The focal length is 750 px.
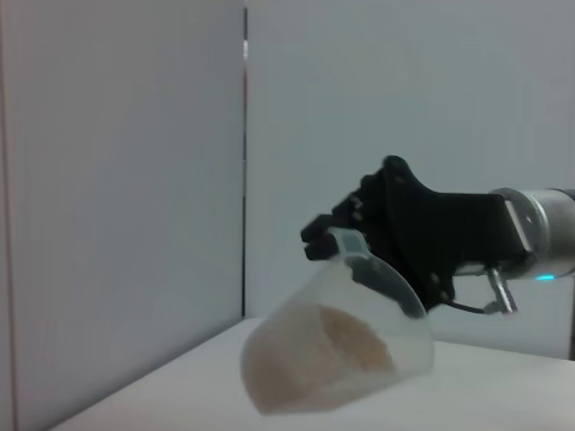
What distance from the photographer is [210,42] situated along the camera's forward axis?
2.755 ft

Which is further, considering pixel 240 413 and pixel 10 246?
pixel 240 413

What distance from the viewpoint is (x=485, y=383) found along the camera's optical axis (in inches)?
29.44

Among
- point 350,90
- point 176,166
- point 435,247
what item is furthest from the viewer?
point 350,90

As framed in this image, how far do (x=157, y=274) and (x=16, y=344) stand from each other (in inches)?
7.87

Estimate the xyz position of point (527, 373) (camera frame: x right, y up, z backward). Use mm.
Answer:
(249, -165, -777)

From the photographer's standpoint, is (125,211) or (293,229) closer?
(125,211)

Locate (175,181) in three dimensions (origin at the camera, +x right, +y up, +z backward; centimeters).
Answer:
(-11.9, 3.7, -79.6)

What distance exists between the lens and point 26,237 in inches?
23.64

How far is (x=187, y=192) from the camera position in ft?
2.696

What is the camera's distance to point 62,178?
63.3 cm

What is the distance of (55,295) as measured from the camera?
2.095ft

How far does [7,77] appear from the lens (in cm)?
57.0

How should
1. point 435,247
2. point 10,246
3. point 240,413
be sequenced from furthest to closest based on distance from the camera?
point 240,413 > point 10,246 > point 435,247

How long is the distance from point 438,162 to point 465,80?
0.096 m

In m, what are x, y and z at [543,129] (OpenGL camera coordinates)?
(0.277, 0.093, -0.812)

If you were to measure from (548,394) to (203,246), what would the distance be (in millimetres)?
401

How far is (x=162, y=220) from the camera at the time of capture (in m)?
0.779

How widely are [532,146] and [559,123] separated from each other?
0.120ft

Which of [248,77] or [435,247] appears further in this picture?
[248,77]

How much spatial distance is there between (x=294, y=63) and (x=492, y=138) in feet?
0.822

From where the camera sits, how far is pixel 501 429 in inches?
25.24

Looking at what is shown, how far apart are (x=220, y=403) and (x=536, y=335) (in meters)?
0.378
